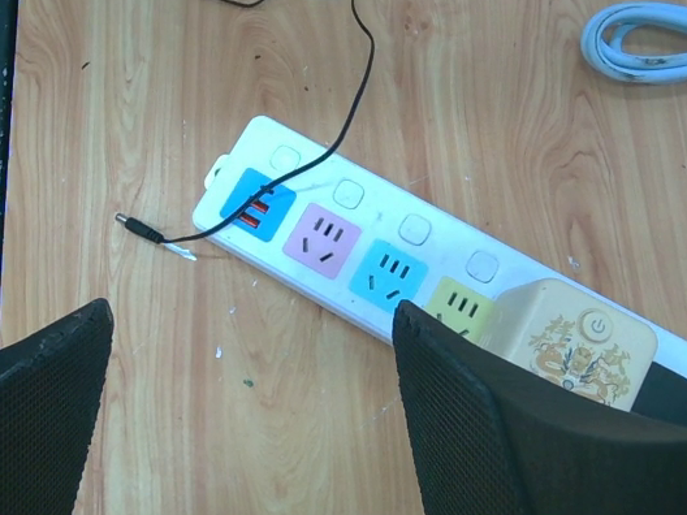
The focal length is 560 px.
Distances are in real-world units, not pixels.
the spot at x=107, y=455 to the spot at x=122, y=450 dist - 1.0 cm.
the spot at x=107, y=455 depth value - 31.5 cm.
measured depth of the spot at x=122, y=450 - 31.6 cm.
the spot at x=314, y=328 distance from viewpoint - 33.7 cm.
